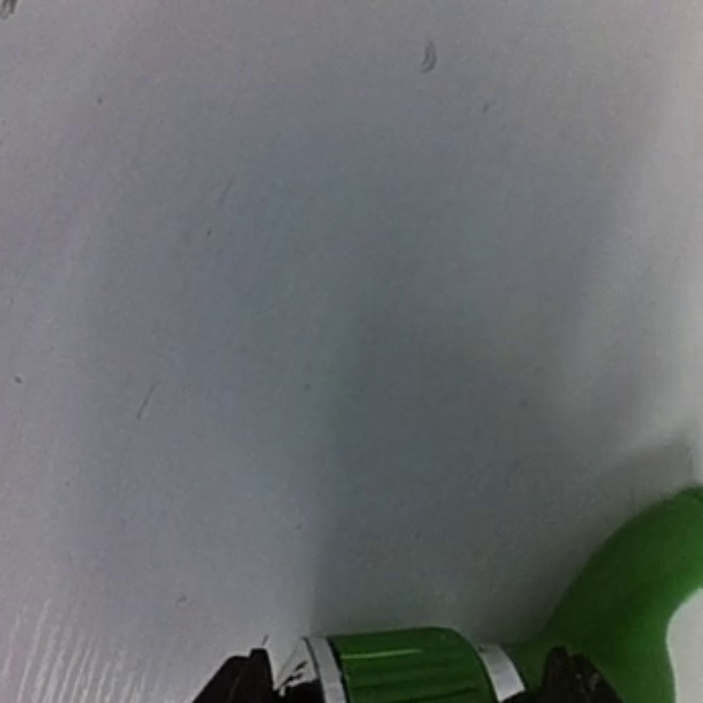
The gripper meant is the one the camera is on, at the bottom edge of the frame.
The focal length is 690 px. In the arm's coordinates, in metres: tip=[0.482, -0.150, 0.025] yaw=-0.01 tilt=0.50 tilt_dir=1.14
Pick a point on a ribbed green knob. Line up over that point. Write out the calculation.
Ribbed green knob: pixel (420, 691)
Spot straight below the gripper: (417, 682)
Offset right in the picture: about -0.002 m
Offset up in the picture: about 0.005 m
Picture right, in the arm's axes = (cos(yaw), sin(yaw)) = (cos(-0.01), sin(-0.01)) = (1.000, -0.010)
Picture up, in the arm's axes = (-sin(yaw), cos(yaw)) = (0.010, 1.000)
Move = offset right * picture right + offset up * picture up = -0.002 * (1.000, -0.010) + 0.005 * (0.010, 1.000) = (-0.002, 0.005) m
Goal = tip + move = (0.482, -0.150) + (-0.002, 0.005) = (0.480, -0.145) m
Length of the move = sqrt((-0.002)^2 + 0.005^2) = 0.005 m
Already lined up (within 0.02 m)? 0.005 < 0.02, so yes
